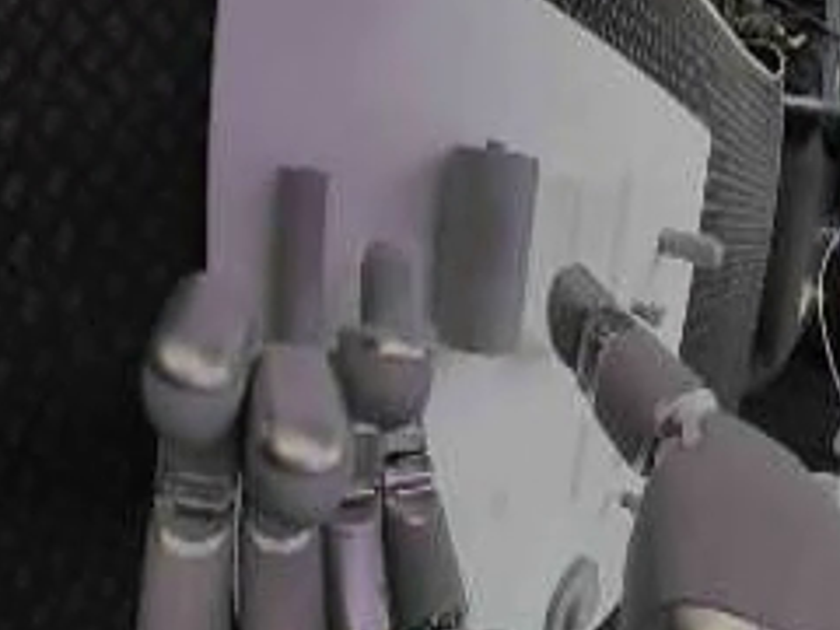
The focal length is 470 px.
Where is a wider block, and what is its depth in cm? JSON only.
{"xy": [484, 246], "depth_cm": 16.7}
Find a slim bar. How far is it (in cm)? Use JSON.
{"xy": [299, 260], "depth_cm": 12.7}
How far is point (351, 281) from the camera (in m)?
0.15
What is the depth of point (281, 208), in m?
0.13
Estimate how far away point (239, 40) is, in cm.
11.0
